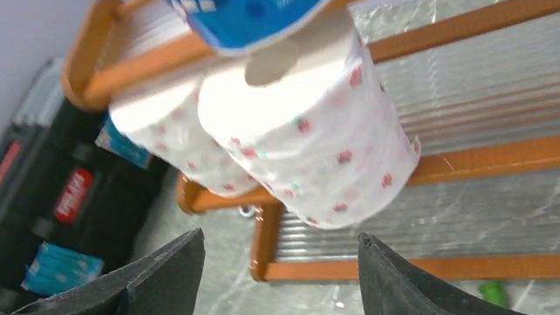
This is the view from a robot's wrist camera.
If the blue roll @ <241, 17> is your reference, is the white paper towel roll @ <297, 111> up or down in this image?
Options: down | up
down
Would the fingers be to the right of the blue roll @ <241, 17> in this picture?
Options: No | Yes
Yes
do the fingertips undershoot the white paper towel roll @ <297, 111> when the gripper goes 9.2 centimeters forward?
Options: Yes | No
No
